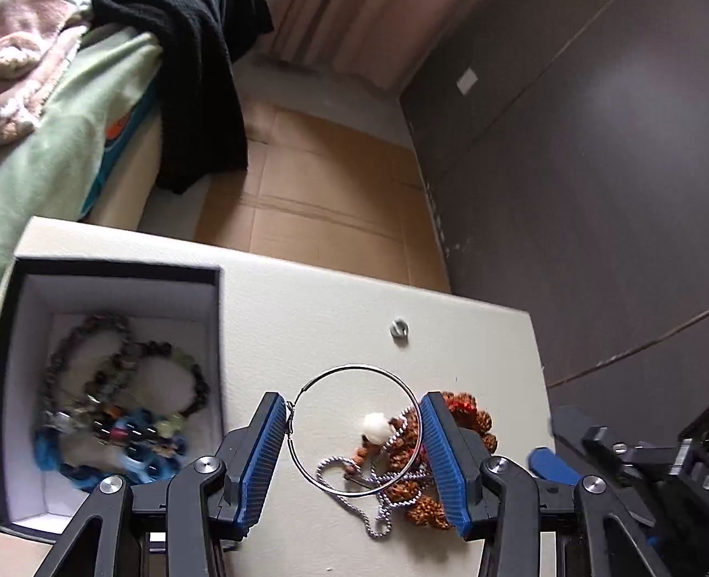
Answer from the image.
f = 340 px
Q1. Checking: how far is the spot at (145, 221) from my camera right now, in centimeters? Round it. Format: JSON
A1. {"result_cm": 64}

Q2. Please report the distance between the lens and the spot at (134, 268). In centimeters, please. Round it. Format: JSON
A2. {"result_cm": 12}

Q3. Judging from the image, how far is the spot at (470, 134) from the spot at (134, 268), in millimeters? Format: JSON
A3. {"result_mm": 1068}

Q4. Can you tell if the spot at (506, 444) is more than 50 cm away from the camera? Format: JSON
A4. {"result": false}

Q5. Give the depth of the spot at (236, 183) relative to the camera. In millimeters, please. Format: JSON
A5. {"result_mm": 799}

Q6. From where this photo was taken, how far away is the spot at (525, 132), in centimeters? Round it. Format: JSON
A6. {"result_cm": 74}

